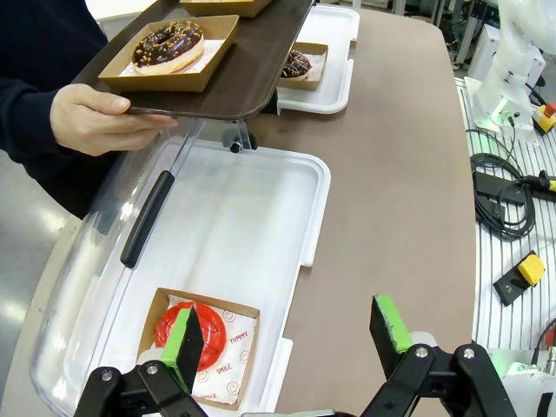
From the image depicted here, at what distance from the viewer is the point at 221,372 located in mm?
362

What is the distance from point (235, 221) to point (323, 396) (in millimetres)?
276

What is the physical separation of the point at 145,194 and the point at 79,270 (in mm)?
170

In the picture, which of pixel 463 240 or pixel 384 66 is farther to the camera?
pixel 384 66

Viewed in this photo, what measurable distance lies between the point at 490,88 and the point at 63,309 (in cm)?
108.9

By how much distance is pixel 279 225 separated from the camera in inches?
18.09

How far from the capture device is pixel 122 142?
12.47 inches

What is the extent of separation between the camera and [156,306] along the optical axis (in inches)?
15.08

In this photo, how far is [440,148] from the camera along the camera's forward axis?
52.3 centimetres

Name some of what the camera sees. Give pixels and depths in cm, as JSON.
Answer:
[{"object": "red donut", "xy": [213, 335], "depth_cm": 35.4}]

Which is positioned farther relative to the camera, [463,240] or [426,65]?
[426,65]

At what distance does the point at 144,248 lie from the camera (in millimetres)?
455

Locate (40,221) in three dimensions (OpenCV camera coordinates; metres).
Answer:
(-1.430, 0.048, 1.521)

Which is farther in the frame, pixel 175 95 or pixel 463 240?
pixel 463 240

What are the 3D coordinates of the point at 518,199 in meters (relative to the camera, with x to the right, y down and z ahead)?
(0.584, -0.033, 0.606)

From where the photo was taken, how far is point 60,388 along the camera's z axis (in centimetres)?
34.4

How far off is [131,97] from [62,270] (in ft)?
1.06

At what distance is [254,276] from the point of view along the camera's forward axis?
16.70 inches
